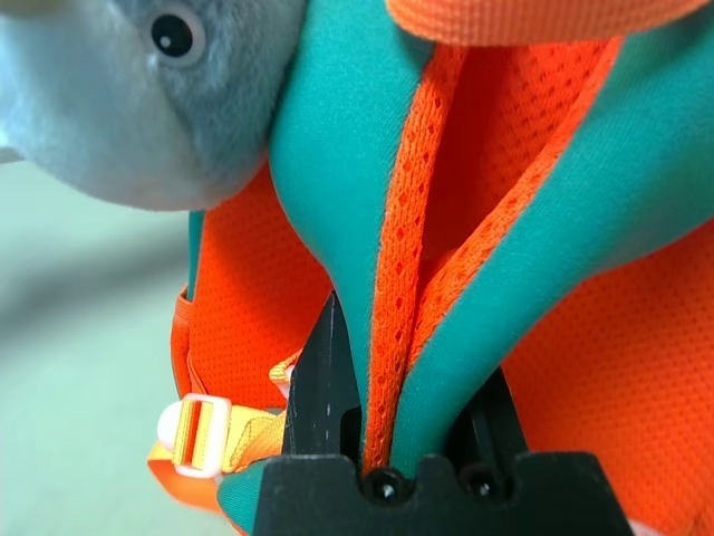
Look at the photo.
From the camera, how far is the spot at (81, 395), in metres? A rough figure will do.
That's 0.32 metres.
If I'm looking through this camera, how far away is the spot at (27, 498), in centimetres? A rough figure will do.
I'd estimate 27 centimetres.
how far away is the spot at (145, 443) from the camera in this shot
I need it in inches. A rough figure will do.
About 12 inches from the camera.
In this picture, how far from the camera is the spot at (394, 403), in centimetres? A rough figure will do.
About 8 centimetres.
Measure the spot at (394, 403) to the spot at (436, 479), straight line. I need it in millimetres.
Around 16 millimetres.
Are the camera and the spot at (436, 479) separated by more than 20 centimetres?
No.
